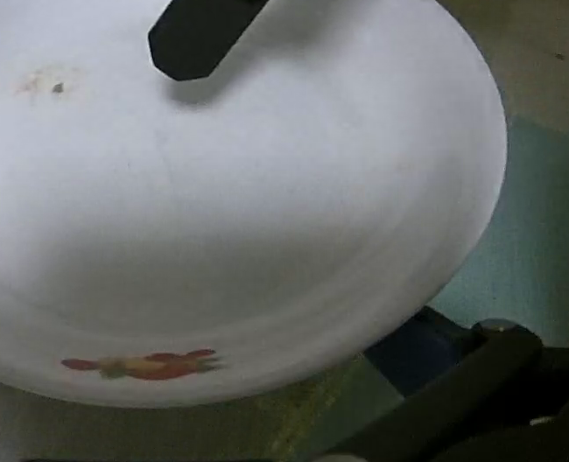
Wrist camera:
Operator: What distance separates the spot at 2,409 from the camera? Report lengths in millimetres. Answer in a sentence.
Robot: The spot at 2,409 is at a depth of 188 millimetres.
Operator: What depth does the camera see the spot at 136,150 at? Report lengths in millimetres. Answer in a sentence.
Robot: Looking through the camera, the spot at 136,150 is about 179 millimetres away.
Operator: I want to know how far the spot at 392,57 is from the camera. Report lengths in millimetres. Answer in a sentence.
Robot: The distance between the lens and the spot at 392,57 is 183 millimetres.
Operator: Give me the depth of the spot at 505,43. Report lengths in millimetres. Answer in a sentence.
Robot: The spot at 505,43 is at a depth of 332 millimetres.
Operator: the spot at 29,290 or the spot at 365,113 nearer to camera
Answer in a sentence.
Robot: Depth-wise, of the spot at 29,290 and the spot at 365,113, the nearer is the spot at 29,290.
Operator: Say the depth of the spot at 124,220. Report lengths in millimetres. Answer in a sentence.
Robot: The distance from the camera to the spot at 124,220 is 162 millimetres.
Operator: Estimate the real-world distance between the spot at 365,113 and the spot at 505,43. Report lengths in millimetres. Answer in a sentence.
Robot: Taking depth into account, the spot at 365,113 and the spot at 505,43 are 193 millimetres apart.
